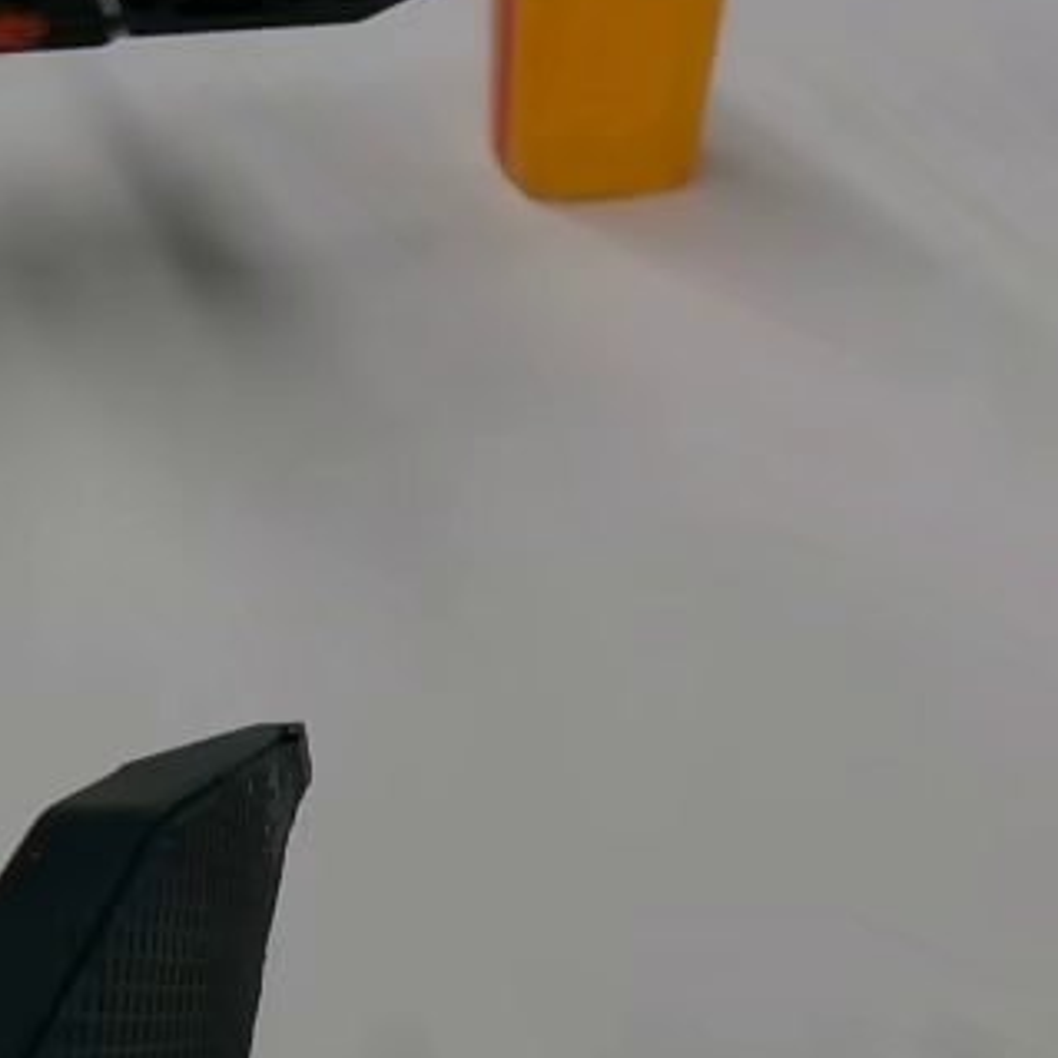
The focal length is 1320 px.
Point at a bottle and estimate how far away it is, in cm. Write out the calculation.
Location: (608, 8)
Edges: (493, 21), (722, 24)
Size in pixels = √((722 − 493)² + (24 − 21)²) = 229 px
True size ≈ 6.1 cm
Distance from the camera = focal length × true size / size in pixels = 1320 × 6.1 / 229 = 35.2 cm
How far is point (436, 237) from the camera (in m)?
0.355
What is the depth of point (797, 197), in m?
0.390
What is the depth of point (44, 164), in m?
0.359
